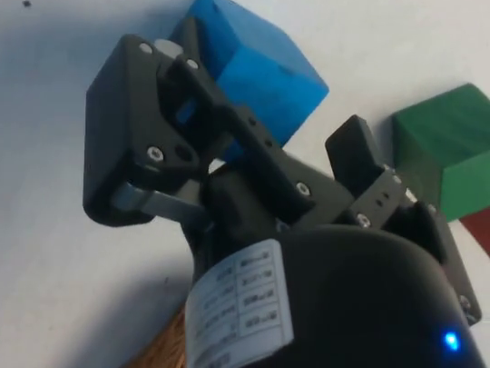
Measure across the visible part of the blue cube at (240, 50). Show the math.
Actual size: about 6.8 cm
Endpoints: (191, 6), (309, 113)
Size in pixels = sqrt((309 - 191)^2 + (113 - 6)^2) = 159 px
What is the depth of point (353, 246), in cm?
11.6
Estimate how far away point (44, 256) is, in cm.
31.4
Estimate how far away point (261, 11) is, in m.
0.25
